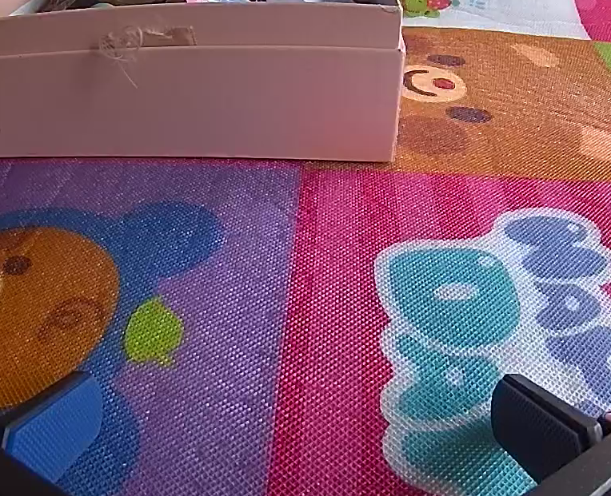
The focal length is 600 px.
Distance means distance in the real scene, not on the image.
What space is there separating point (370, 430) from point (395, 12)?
0.149 meters

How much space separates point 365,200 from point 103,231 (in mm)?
101

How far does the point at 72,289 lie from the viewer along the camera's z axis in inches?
7.43

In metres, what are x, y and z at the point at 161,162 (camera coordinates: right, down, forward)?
(-0.062, -0.037, 0.250)

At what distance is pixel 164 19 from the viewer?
0.700 ft

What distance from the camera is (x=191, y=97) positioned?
0.764 feet

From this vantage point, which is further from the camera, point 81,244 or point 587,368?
point 81,244

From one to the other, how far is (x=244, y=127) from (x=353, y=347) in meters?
0.111

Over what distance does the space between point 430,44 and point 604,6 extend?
174 millimetres

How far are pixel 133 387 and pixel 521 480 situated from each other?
4.24 inches

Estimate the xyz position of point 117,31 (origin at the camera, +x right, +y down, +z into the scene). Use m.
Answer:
(-0.074, -0.085, 0.216)

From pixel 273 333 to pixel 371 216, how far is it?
0.068 m

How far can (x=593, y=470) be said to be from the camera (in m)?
0.070

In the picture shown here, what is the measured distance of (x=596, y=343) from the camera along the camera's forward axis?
173 mm

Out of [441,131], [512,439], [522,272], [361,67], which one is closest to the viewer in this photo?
[512,439]

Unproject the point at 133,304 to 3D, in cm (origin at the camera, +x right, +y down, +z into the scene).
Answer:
(-5.5, 1.8, 18.5)

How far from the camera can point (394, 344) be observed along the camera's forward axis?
6.85 inches

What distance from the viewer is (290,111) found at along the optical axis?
23.5cm

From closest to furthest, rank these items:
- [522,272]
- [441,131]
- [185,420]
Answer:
[185,420] → [522,272] → [441,131]

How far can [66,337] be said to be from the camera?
6.79 inches

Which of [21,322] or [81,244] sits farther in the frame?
[81,244]

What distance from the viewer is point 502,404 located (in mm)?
130
